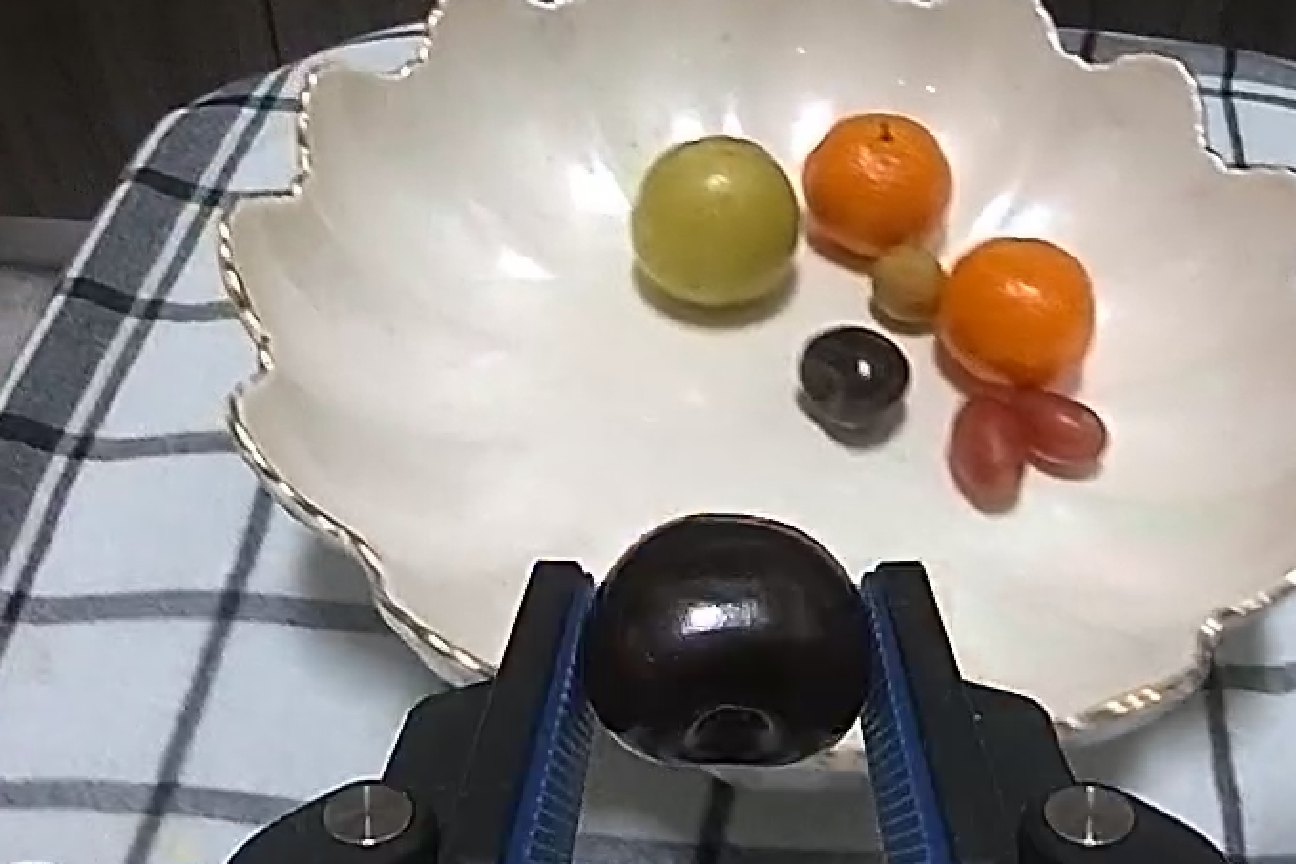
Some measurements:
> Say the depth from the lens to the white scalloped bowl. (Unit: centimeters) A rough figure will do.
31 centimeters
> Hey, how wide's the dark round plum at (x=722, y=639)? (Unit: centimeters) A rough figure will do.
3 centimeters
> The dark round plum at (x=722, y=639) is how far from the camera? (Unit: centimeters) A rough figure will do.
11 centimeters
